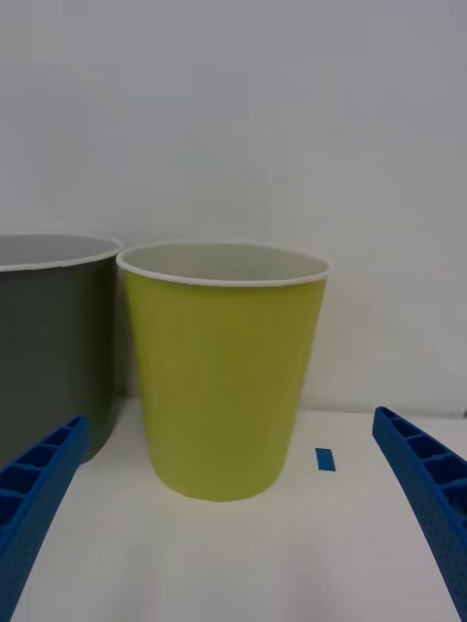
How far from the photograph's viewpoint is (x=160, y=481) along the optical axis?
40.3cm

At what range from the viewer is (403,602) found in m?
0.297

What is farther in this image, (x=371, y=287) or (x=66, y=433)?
(x=371, y=287)

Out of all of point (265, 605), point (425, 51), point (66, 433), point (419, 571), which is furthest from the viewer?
point (425, 51)

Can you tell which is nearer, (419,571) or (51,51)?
(419,571)

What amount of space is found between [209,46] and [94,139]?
0.524 ft

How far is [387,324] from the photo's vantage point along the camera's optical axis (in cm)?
50.2

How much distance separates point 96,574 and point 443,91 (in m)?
0.568

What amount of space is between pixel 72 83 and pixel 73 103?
2.0 centimetres

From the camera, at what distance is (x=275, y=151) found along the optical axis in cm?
42.9

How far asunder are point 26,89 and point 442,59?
445mm

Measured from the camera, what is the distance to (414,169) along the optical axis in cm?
43.1

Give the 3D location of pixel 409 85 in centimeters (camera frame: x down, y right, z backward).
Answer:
(-24.2, 18.8, -40.2)

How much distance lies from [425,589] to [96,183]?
51.0 cm

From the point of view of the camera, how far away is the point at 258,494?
39.3 centimetres

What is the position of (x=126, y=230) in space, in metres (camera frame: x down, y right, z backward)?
(-0.098, -0.127, -0.462)

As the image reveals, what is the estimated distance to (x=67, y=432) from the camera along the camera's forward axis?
0.134 metres

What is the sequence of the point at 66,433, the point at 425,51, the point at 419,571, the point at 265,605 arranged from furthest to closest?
1. the point at 425,51
2. the point at 419,571
3. the point at 265,605
4. the point at 66,433

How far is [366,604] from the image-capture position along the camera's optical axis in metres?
0.293

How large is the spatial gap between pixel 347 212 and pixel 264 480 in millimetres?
315

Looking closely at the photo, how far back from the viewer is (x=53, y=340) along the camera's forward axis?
1.112ft

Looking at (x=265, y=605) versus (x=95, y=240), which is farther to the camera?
(x=95, y=240)

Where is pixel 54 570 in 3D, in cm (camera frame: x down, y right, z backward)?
(20.9, -14.3, -30.4)
